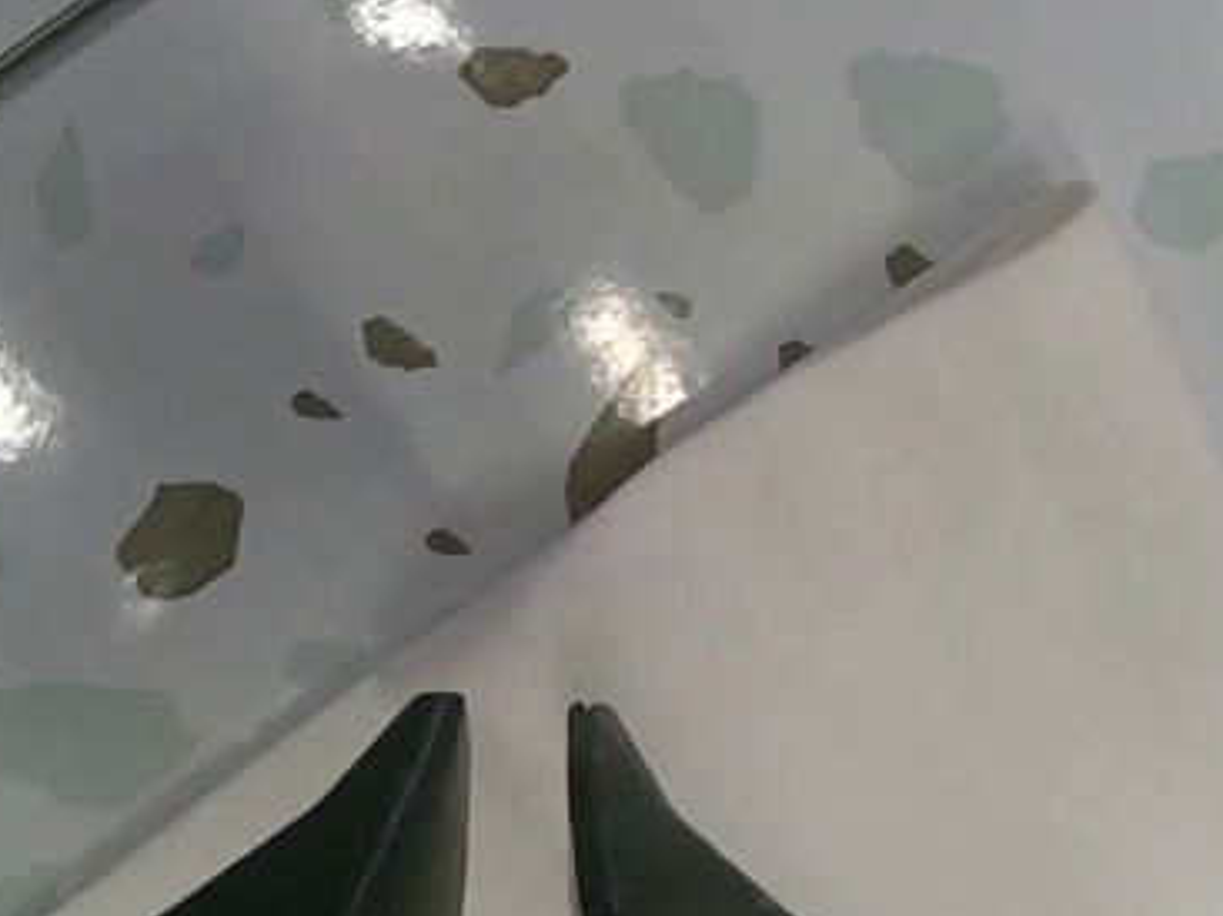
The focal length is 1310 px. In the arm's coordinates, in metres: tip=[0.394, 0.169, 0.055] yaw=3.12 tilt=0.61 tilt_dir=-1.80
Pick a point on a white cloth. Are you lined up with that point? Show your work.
White cloth: pixel (947, 633)
Spot straight below the gripper: (483, 608)
Error right in the image ≈ 0.071 m
Error up in the image ≈ -0.006 m
Image right, in the arm's axes = (cos(yaw), sin(yaw)) = (cos(3.12), sin(3.12)) = (-1.000, 0.022)
Image up, in the arm's axes = (-sin(yaw), cos(yaw)) = (-0.022, -1.000)
Move = error right × image right + error up × image up = 0.071 × (-1.000, 0.022) + (-0.006) × (-0.022, -1.000) = (-0.071, 0.008) m
Goal = tip + move = (0.394, 0.169) + (-0.071, 0.008) = (0.323, 0.177) m
Distance to move = √((-0.071)² + 0.008²) = 0.071 m
Lined up (within 0.02 m)? 0.071 ≥ 0.02, so no
